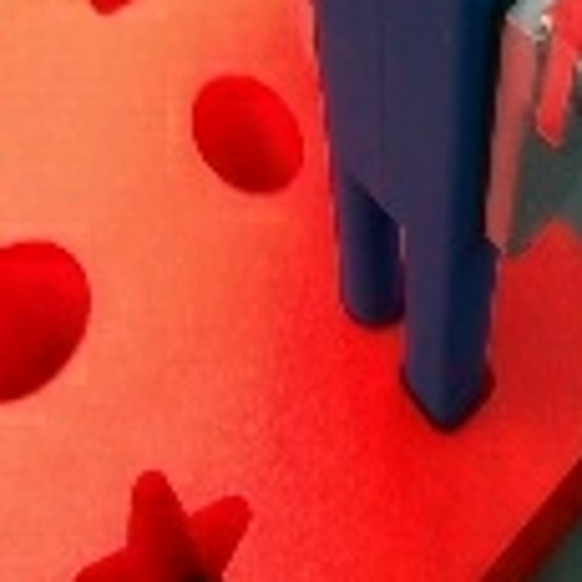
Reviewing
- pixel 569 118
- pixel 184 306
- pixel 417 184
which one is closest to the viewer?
pixel 569 118

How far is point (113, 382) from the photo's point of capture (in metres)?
0.189

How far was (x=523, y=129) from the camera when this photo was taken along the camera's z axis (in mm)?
114

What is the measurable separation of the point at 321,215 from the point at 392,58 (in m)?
0.079

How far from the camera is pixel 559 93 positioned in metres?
0.107

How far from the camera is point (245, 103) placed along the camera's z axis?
9.10 inches

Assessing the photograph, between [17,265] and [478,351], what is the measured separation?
12.0 centimetres

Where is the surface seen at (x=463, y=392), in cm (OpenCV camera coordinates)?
(3.7, 1.6, 16.7)

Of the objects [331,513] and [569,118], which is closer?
[569,118]

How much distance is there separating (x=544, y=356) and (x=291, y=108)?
0.087 m

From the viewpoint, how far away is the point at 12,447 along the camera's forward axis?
0.184 metres

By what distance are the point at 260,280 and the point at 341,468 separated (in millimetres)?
43

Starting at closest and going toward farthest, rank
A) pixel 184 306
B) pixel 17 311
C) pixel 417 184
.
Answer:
pixel 417 184
pixel 184 306
pixel 17 311

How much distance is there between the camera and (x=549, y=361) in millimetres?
179

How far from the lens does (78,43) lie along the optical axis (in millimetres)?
240

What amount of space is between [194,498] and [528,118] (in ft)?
0.320

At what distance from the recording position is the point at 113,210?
0.211m

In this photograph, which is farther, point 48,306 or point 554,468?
point 48,306

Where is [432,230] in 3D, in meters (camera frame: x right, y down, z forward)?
(0.026, -0.008, 0.141)

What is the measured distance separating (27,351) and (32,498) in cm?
5.7

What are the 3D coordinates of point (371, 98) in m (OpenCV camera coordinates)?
(0.014, -0.025, 0.137)

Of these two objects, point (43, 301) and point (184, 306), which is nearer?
point (184, 306)

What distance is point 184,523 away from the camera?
17.7cm
